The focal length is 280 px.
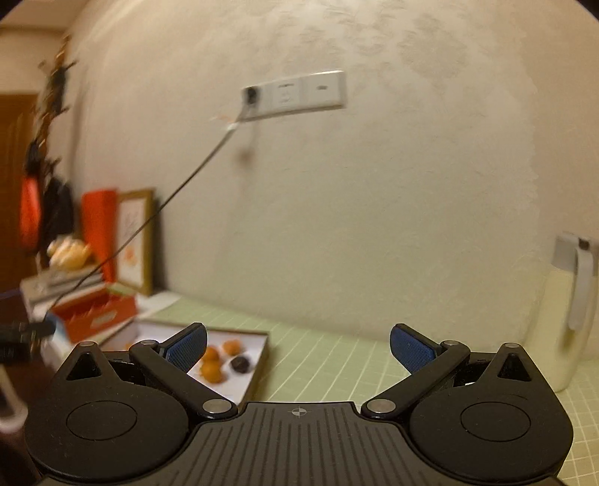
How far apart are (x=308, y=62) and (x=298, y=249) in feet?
1.473

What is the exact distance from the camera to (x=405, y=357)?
112mm

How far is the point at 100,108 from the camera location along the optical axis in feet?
3.153

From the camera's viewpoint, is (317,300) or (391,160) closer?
(391,160)

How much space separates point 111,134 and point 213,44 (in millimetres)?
652

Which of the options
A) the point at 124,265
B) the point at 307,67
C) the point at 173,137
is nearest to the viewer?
the point at 307,67

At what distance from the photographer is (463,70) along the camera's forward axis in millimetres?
397

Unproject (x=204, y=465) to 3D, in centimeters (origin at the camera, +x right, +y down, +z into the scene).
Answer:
(-1.7, 3.7, 3.8)

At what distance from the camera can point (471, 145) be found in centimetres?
43.5

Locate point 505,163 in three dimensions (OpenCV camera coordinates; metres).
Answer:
(0.394, -0.183, 0.409)

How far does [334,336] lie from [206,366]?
29.3 cm

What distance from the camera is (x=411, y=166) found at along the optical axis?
49.8cm

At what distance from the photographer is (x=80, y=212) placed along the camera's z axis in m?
1.178

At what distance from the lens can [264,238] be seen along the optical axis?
2.235 feet

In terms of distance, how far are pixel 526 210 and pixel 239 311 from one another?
744mm

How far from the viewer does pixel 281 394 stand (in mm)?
422

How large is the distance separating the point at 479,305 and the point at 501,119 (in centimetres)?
38.0

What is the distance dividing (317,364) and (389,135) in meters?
0.472

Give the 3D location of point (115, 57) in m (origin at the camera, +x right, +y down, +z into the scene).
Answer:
(-0.904, -0.984, 0.872)

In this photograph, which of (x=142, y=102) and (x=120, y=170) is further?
(x=120, y=170)

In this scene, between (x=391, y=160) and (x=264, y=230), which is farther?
(x=264, y=230)

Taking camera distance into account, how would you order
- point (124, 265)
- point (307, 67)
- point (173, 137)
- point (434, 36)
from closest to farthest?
point (434, 36)
point (307, 67)
point (173, 137)
point (124, 265)

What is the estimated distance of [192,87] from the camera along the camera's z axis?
2.258 ft
